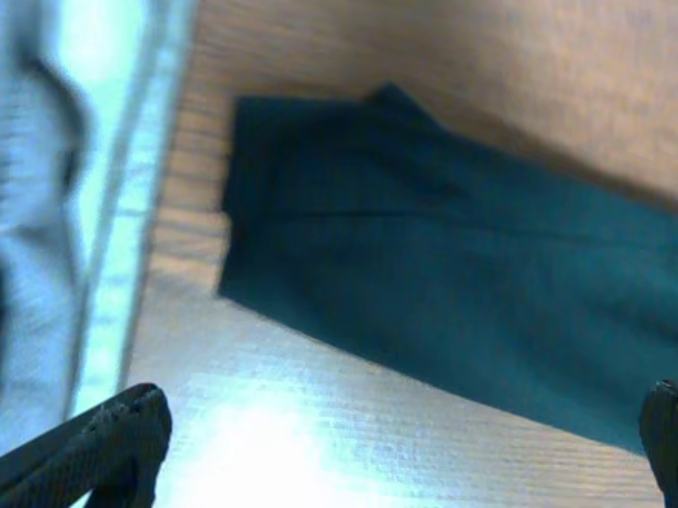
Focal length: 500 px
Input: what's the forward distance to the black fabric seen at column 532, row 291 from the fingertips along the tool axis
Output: About 12.5 cm.
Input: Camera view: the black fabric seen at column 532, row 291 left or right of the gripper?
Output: Right.
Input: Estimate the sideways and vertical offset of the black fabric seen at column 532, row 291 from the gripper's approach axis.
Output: Right by 5.8 cm, down by 5.5 cm.
